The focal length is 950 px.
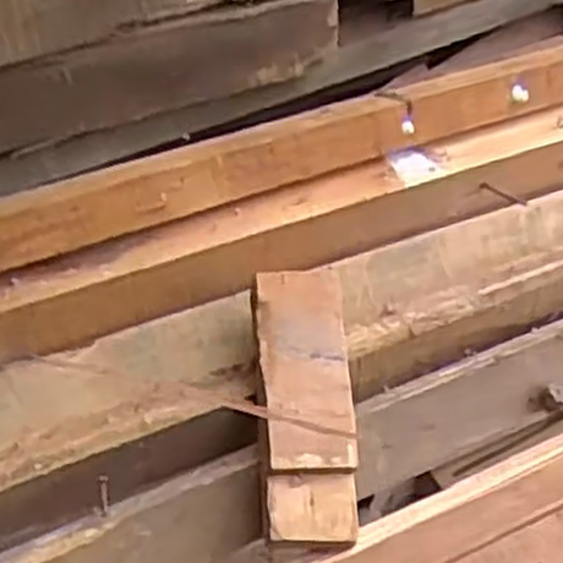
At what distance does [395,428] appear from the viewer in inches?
27.18

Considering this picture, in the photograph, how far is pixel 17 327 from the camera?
66.5 cm

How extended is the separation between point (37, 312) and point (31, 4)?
0.314 meters

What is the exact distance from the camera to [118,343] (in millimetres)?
674

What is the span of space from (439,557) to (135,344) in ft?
0.852

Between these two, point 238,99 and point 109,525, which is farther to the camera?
point 238,99

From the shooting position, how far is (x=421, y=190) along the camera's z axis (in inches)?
30.44

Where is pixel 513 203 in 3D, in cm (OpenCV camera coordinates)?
(19.9, -6.5, 82.5)

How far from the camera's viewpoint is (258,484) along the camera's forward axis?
2.080 ft

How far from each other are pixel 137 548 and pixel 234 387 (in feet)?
0.428

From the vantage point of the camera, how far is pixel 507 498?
25.66 inches

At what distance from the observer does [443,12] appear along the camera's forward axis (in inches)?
44.59

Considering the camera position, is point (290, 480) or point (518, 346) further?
point (518, 346)

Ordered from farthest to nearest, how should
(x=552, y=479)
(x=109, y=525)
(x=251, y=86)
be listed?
1. (x=251, y=86)
2. (x=552, y=479)
3. (x=109, y=525)

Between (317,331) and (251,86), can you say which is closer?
(317,331)

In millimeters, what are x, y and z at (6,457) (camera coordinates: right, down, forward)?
(-178, 114, 611)

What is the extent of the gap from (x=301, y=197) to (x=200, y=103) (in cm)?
28.2

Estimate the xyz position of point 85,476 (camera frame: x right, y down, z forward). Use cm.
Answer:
(-13.0, 13.0, 62.3)

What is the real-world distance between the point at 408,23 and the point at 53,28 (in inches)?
16.81

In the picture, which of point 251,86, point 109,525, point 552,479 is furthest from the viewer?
point 251,86

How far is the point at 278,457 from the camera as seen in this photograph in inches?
24.08

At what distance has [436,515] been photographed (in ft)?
2.099

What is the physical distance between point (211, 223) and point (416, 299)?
173 millimetres
